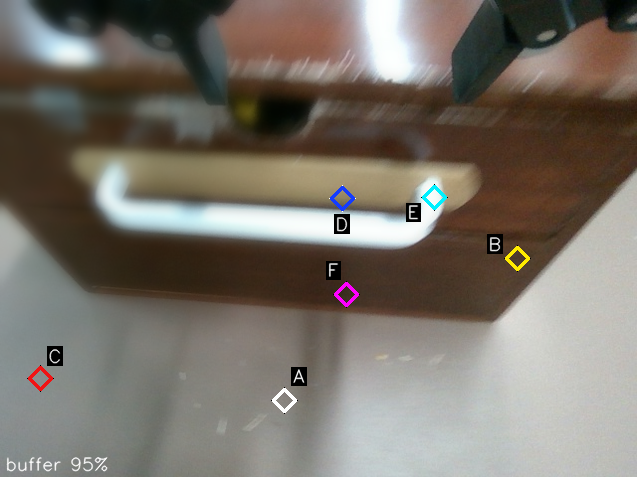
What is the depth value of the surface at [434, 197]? Roughly 17.7 centimeters.
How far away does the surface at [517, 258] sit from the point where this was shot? Roughly 23.7 centimeters.
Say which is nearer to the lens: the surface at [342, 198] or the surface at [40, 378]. The surface at [342, 198].
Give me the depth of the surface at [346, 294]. Roughly 29.2 centimeters.
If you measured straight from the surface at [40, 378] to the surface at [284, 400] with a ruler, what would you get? Roughly 18.2 centimeters.
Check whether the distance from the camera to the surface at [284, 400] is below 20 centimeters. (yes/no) No.
